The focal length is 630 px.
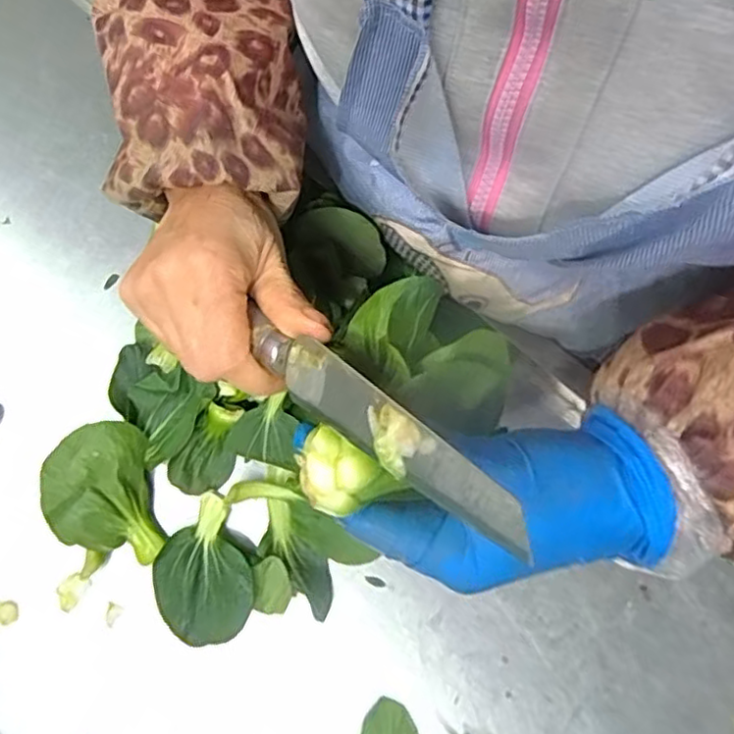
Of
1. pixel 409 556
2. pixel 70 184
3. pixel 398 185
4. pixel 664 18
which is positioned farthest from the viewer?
pixel 70 184

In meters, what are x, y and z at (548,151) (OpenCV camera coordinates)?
(0.064, -0.080, 0.234)

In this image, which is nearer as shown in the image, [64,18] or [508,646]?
[508,646]

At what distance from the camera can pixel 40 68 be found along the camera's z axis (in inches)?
18.72

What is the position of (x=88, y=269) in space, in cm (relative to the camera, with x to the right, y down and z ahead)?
(-21.1, -7.3, 44.9)

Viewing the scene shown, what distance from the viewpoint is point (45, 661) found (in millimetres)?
404

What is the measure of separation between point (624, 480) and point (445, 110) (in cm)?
15.0

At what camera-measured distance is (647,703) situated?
0.43m

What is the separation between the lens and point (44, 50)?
481mm

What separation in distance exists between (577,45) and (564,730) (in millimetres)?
377

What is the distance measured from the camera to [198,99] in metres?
0.28

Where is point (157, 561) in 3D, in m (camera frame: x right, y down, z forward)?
(-0.135, 0.118, 0.417)

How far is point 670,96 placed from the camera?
0.643 feet

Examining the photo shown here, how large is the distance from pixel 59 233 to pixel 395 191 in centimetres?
26.7

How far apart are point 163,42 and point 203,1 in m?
0.04

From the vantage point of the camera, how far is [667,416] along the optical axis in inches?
10.68

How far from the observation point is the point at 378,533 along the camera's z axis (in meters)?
0.27

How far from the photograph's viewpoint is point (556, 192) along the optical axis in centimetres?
25.7

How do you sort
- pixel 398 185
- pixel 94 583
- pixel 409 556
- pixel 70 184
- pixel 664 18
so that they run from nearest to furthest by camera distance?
pixel 664 18, pixel 409 556, pixel 398 185, pixel 94 583, pixel 70 184

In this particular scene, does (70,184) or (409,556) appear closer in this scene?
(409,556)

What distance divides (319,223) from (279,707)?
0.29m

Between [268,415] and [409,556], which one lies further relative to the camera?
[268,415]

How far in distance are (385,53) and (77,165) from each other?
0.34 metres
